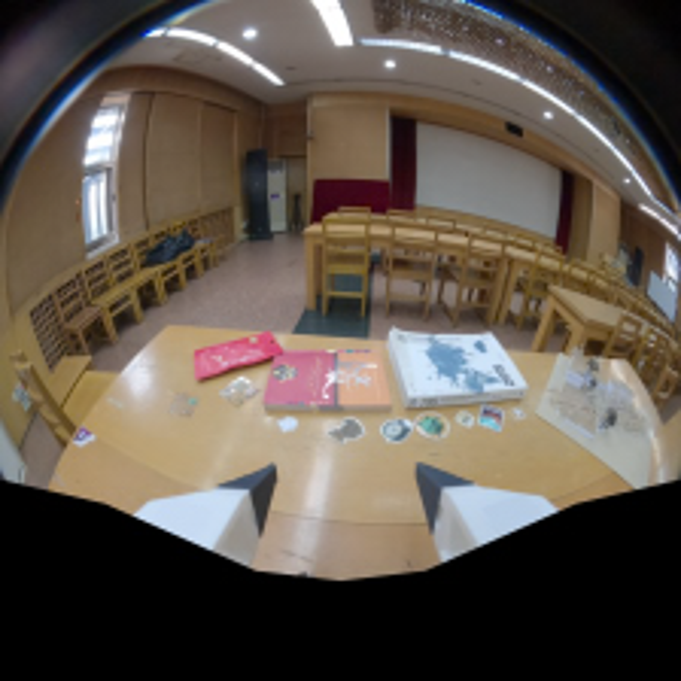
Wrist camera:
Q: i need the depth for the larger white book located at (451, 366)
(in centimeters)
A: 51.6 centimeters
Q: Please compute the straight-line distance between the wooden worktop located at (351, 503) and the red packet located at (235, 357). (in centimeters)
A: 40.0 centimeters
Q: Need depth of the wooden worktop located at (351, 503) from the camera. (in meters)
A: 0.314 meters
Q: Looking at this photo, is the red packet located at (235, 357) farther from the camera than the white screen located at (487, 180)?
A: No
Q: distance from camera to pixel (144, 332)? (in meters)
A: 2.037 meters
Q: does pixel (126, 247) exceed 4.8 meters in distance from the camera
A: No
